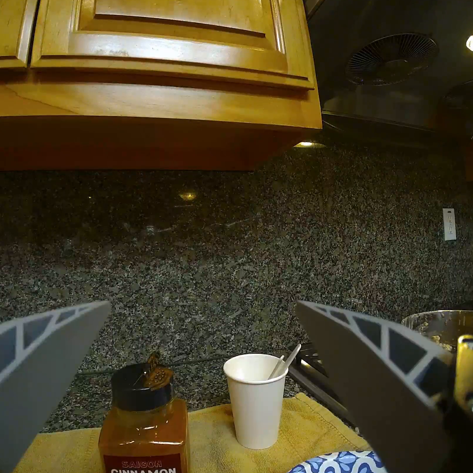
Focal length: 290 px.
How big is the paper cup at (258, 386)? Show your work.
Real span: about 12.6 cm
Edge pixels: (252, 353), (269, 446)
Span in pixels = sqrt((269 - 252)^2 + (446 - 353)^2) = 95 px
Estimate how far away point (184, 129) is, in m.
0.43
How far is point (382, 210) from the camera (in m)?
0.81
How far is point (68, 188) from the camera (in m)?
0.61
